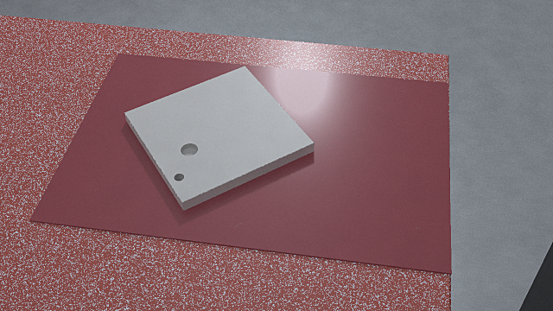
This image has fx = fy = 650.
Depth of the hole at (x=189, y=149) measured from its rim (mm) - 7 mm
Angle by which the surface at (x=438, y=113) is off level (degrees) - 0 degrees
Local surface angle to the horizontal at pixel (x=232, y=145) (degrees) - 0 degrees
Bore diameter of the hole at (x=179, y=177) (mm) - 11 mm
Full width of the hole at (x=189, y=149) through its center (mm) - 20 mm
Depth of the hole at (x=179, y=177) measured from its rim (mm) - 10 mm
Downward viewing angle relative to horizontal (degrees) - 47 degrees
